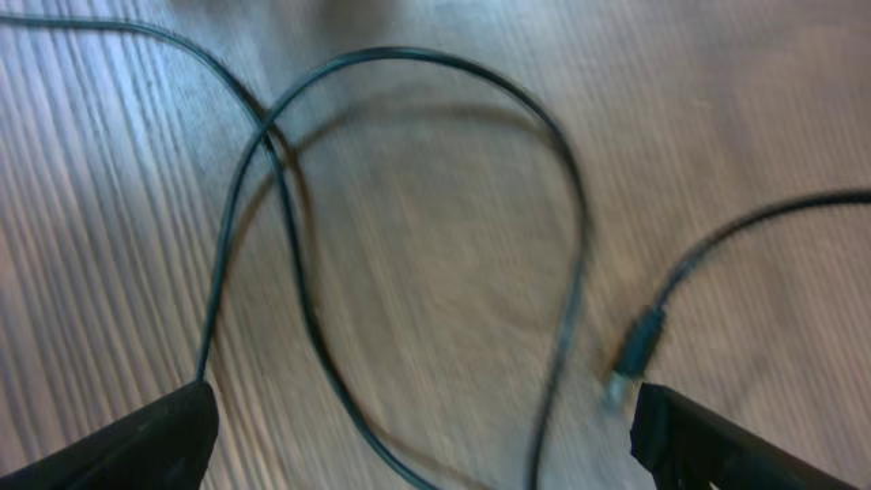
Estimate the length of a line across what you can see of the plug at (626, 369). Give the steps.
True size ≈ 3.7 cm
Endpoints: (608, 409), (657, 306)
Size in the image = √((657 - 608)² + (409 - 306)²) = 114 px
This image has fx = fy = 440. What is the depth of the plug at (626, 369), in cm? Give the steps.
Distance = focal length × true size / size in the image = 440 × 3.7 / 114 = 14.3 cm
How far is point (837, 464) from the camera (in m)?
0.132
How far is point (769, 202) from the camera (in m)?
0.132
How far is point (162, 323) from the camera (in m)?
0.172
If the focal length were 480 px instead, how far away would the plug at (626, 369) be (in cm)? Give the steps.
Distance = focal length × true size / size in the image = 480 × 3.7 / 114 = 15.6 cm
